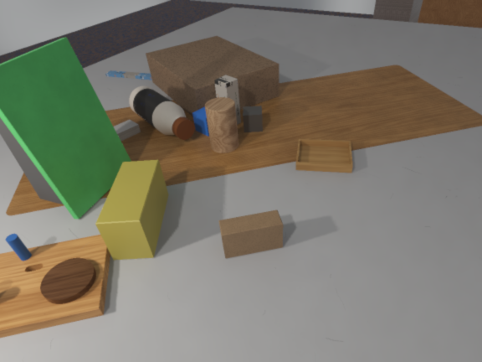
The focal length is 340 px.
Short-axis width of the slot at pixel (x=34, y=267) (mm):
8
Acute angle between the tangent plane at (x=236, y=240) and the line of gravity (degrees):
0
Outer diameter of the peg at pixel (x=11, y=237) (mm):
10
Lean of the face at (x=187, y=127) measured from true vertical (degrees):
0
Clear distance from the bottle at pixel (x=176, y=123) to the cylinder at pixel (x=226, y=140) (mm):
26
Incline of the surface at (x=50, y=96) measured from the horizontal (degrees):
79
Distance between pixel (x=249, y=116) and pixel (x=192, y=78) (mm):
122
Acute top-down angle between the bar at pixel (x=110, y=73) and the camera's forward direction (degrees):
67
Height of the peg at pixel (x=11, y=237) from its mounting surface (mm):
29
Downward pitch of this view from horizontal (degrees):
38
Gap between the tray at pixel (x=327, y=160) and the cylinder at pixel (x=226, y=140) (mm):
85
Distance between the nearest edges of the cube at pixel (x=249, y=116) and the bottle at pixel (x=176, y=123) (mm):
72
